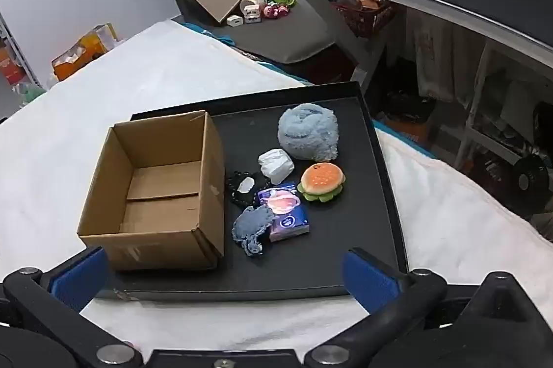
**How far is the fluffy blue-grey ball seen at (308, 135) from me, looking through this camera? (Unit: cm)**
Somewhere near 48.9 cm.

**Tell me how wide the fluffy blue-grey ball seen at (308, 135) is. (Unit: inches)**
3.3 in, roughly.

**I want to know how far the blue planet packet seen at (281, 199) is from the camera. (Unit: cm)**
About 47.5 cm.

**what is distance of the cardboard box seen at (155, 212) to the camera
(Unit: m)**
Somewhere near 0.528 m.

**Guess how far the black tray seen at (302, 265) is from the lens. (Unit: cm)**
I'd estimate 42.8 cm.

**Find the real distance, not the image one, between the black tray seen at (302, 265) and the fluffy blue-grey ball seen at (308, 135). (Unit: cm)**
Approximately 17.6 cm.

